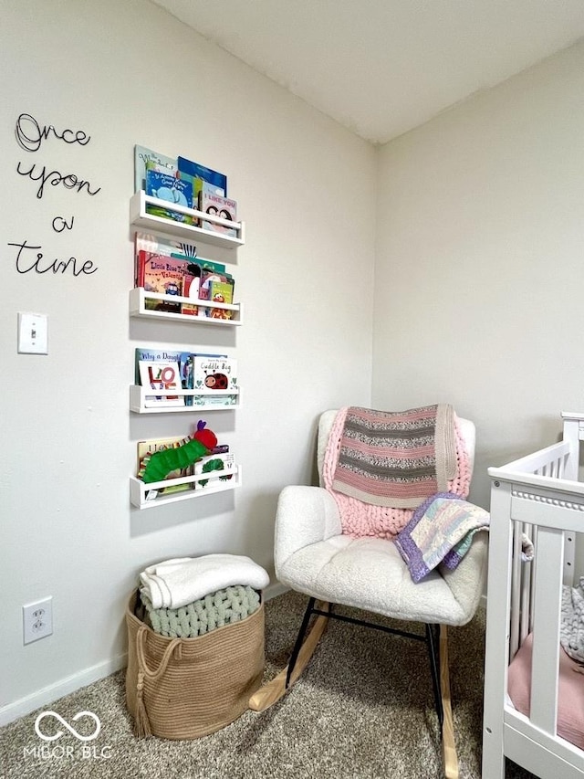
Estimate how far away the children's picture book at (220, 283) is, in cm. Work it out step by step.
Edge pixels: (216, 271), (216, 302)
True size: about 11.3 cm
Size in the image = 302 - 271 = 31 px
Focal length: about 410 px
Depth = focal length * true size / size in the image = 410 * 11.3 / 31 = 149.5 cm
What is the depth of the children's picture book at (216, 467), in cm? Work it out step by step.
Edge pixels: (194, 475), (235, 463)
True size: about 15.9 cm
Size in the image = sqrt((235 - 194)^2 + (475 - 463)^2) = 43 px
Depth = focal length * true size / size in the image = 410 * 15.9 / 43 = 151.6 cm
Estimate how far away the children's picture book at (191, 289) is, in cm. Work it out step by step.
Edge pixels: (192, 262), (189, 315)
True size: about 18.6 cm
Size in the image = sqrt((192 - 189)^2 + (315 - 262)^2) = 53 px
Depth = focal length * true size / size in the image = 410 * 18.6 / 53 = 143.9 cm
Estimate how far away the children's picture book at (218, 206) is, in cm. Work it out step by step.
Edge pixels: (203, 182), (236, 237)
True size: about 23.7 cm
Size in the image = sqrt((236 - 203)^2 + (237 - 182)^2) = 64 px
Depth = focal length * true size / size in the image = 410 * 23.7 / 64 = 151.8 cm
